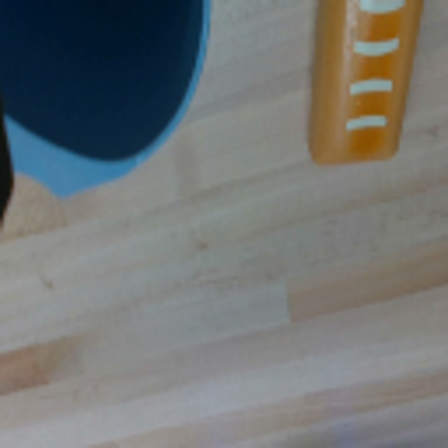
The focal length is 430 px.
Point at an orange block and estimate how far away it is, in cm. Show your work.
Pixel: (362, 71)
Opposite edges: (312, 77), (406, 84)
Size in pixels = sqrt((406 - 312)^2 + (84 - 77)^2) = 94 px
True size ≈ 4.6 cm
Distance = focal length * true size / size in pixels = 430 * 4.6 / 94 = 21.0 cm
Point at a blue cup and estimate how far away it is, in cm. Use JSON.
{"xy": [96, 78], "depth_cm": 15.5}
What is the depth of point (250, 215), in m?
0.282
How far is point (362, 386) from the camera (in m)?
0.376
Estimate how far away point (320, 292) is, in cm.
31.9
